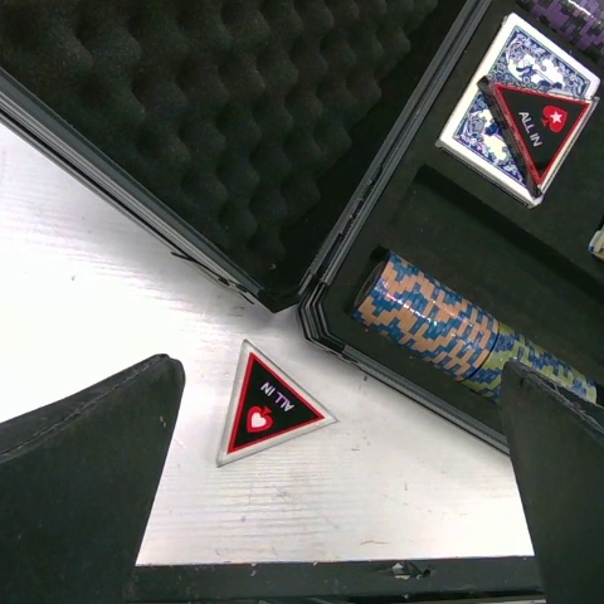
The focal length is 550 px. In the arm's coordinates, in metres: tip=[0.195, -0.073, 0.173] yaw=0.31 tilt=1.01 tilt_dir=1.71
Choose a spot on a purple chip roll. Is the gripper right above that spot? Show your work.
Purple chip roll: at (598, 24)
Spot straight below the gripper: (269, 367)
Gap right in the picture: about 0.172 m
Gap up in the picture: about 0.196 m
Picture right, in the arm's axes = (cos(yaw), sin(yaw)) = (cos(0.31), sin(0.31)) = (0.952, 0.305)
Picture up, in the arm's axes = (-sin(yaw), cos(yaw)) = (-0.305, 0.952)
Move = gap right * picture right + gap up * picture up = 0.172 * (0.952, 0.305) + 0.196 * (-0.305, 0.952) = (0.104, 0.239) m
New position = tip + move = (0.195, -0.073) + (0.104, 0.239) = (0.299, 0.166) m
Length of the move = sqrt(0.104^2 + 0.239^2) = 0.261 m
Lined up (within 0.02 m)? 0.261 >= 0.02, so no
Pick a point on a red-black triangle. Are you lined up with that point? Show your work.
Red-black triangle: at (276, 412)
Spot straight below the gripper: (269, 367)
Gap right in the picture: about 0.005 m
Gap up in the picture: about -0.025 m
Picture right, in the arm's axes = (cos(yaw), sin(yaw)) = (cos(0.31), sin(0.31)) = (0.952, 0.305)
Picture up, in the arm's axes = (-sin(yaw), cos(yaw)) = (-0.305, 0.952)
Move = gap right * picture right + gap up * picture up = 0.005 * (0.952, 0.305) + (-0.025) * (-0.305, 0.952) = (0.012, -0.022) m
New position = tip + move = (0.195, -0.073) + (0.012, -0.022) = (0.207, -0.095) m
Length of the move = sqrt(0.012^2 + (-0.022)^2) = 0.025 m
Lined up (within 0.02 m)? 0.025 >= 0.02, so no
